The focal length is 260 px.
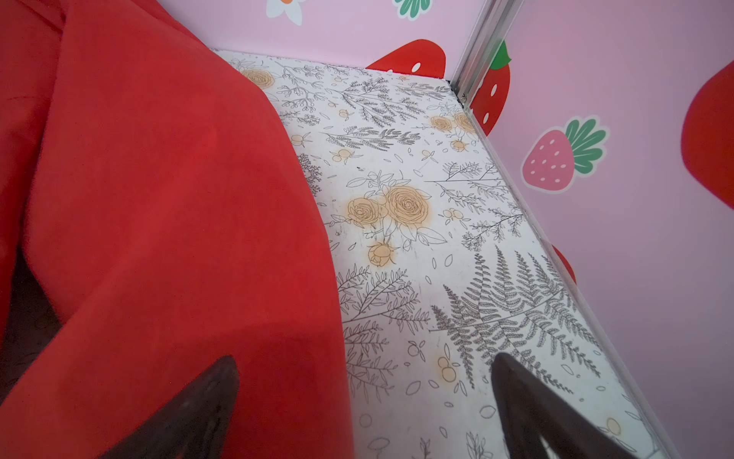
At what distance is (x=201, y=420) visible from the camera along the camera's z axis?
0.076 m

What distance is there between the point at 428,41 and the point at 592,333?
0.364 meters

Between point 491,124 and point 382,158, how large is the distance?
220mm

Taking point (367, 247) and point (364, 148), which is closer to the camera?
point (367, 247)

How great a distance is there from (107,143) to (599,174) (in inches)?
15.22

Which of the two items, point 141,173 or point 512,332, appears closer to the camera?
point 141,173

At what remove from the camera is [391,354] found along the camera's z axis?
158 millimetres

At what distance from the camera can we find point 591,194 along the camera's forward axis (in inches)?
10.03

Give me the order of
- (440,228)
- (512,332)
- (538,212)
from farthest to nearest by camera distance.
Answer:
(538,212) → (440,228) → (512,332)

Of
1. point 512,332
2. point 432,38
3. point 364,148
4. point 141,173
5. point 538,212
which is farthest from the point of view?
point 432,38

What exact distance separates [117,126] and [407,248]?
0.645 ft

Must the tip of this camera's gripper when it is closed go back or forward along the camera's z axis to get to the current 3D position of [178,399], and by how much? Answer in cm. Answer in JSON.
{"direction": "back", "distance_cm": 2.3}

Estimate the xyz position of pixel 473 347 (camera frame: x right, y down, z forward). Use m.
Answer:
(0.073, 0.074, 0.170)

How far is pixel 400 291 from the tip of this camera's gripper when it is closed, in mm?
92

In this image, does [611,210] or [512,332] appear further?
[611,210]

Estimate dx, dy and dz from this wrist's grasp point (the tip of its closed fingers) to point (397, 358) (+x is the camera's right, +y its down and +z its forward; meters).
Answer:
(0.020, 0.024, 0.062)

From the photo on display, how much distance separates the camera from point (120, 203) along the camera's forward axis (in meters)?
0.134

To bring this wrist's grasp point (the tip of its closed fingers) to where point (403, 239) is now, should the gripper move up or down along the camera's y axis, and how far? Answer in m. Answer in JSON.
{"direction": "up", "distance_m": 0.041}

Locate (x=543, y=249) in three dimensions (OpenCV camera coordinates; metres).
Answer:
(0.163, 0.019, 0.231)

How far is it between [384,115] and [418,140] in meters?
0.053

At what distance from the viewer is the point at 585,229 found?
0.258 metres

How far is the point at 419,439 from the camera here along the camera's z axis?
0.137m

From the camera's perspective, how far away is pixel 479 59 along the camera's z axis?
1.219 ft

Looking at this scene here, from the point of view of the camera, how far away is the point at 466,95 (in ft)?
1.333

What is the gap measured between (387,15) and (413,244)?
0.295 m

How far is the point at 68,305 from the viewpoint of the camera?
4.69 inches

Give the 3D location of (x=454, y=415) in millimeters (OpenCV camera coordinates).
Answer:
(52, 100, 146)
